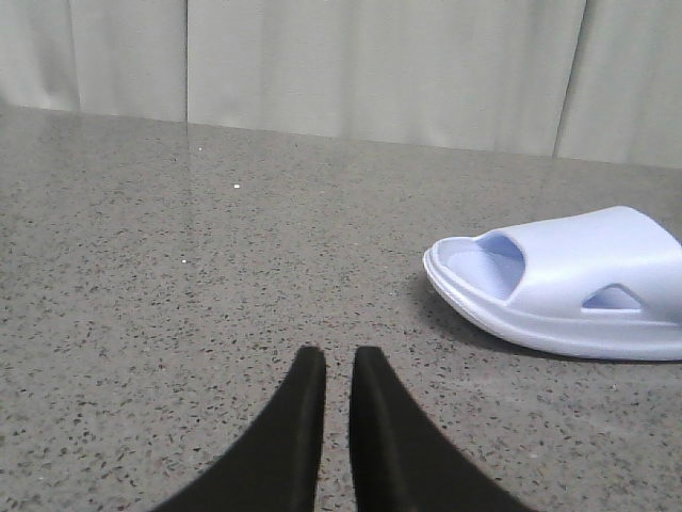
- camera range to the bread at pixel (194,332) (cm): Not found
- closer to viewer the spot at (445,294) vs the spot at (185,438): spot at (185,438)
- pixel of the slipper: (566,283)
